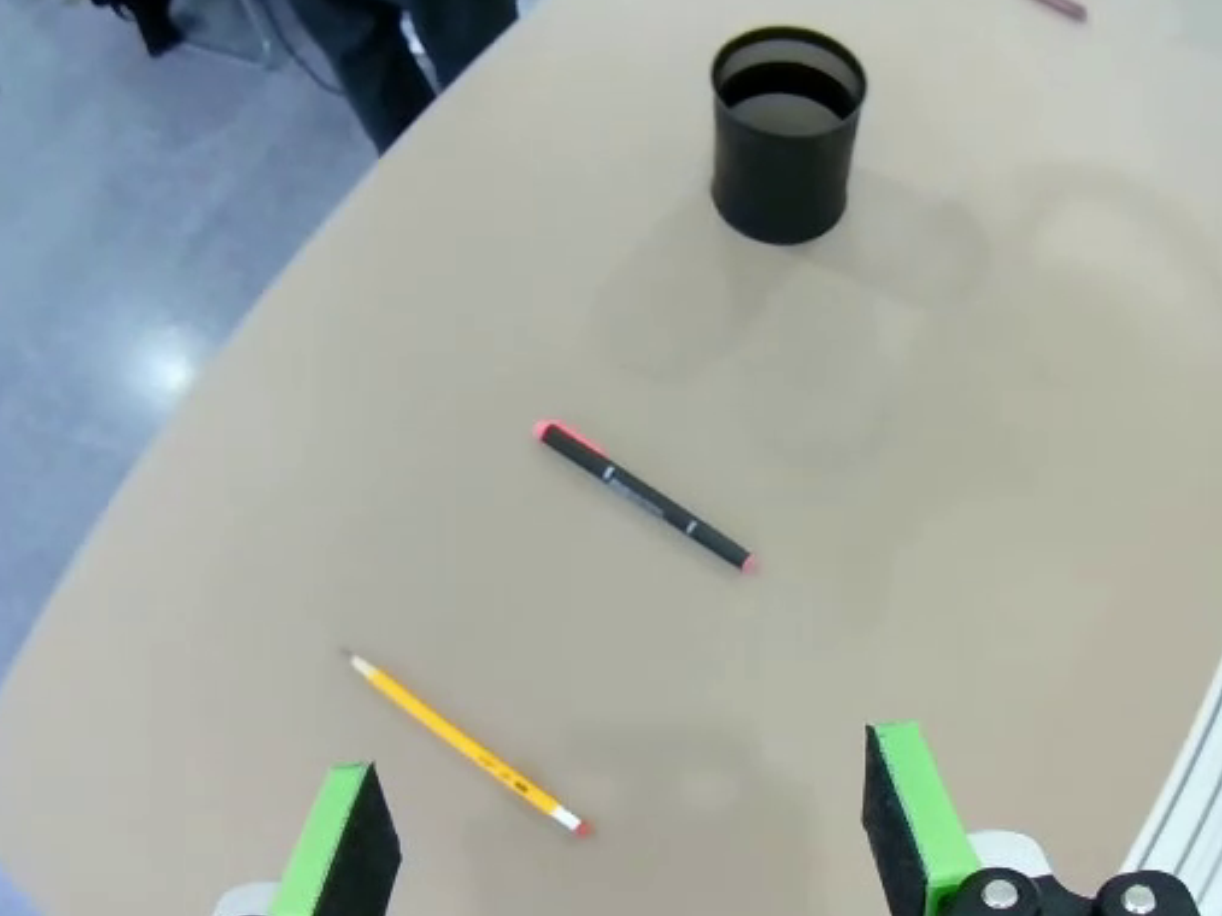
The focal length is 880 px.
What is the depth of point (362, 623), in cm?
46.1
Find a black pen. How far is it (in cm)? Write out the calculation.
Pixel: (565, 439)
Opposite edges: (537, 423), (755, 566)
Apparent size = √((755 - 537)² + (566 - 423)²) = 261 px
Physical size ≈ 13.9 cm
Depth = focal length × physical size / apparent size = 880 × 13.9 / 261 = 46.9 cm
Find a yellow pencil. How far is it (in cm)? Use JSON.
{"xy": [531, 794], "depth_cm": 42.0}
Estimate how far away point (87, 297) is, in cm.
171.0
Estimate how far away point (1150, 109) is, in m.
0.499
